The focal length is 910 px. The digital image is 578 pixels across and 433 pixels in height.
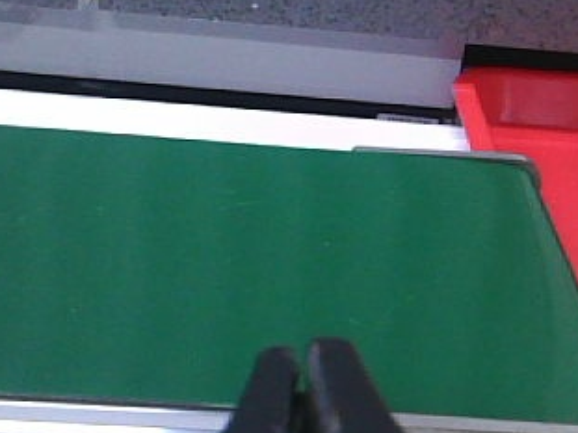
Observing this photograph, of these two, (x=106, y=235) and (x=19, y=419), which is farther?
(x=106, y=235)

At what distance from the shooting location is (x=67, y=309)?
283 mm

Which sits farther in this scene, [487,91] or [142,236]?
[487,91]

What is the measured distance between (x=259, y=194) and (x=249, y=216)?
0.050ft

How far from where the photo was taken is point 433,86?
55.3 centimetres

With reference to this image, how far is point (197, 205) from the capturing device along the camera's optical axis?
0.336 meters

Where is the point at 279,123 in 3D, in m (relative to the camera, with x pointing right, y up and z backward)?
(-0.006, 0.056, -0.545)

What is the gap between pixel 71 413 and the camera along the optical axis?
0.252 meters

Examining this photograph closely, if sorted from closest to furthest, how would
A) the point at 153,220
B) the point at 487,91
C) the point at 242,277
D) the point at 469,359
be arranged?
1. the point at 469,359
2. the point at 242,277
3. the point at 153,220
4. the point at 487,91

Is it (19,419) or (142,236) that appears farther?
(142,236)

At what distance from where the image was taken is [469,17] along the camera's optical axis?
510 millimetres

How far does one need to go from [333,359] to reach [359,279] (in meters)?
0.199

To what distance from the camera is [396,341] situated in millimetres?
281

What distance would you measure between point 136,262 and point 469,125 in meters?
0.247

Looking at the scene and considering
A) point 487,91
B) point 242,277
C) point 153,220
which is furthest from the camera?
point 487,91

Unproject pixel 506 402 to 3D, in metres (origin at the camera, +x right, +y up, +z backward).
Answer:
(0.061, -0.052, -0.262)

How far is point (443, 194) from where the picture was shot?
0.355 m

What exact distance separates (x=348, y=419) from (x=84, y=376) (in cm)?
17.9

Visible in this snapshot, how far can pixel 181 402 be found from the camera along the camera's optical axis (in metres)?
0.254

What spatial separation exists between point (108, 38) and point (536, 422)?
1.231 ft

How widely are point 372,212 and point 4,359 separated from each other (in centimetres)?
14.2

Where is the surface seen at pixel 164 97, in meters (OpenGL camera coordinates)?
(-0.077, 0.074, -0.564)

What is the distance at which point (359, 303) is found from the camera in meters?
0.296
